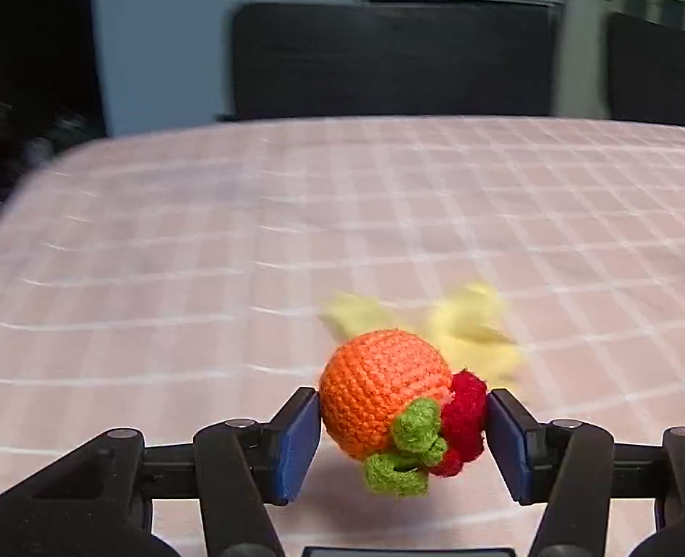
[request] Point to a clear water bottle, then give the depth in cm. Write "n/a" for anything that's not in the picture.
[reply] n/a
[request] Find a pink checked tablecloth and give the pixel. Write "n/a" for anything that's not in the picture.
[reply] (333, 209)
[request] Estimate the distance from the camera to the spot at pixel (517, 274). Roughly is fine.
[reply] 33 cm.
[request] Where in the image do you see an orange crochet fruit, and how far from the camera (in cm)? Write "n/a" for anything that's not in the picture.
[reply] (384, 401), 14 cm
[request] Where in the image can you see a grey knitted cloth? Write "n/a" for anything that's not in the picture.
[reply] n/a
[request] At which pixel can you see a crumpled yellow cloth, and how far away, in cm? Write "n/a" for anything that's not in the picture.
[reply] (470, 329), 27 cm
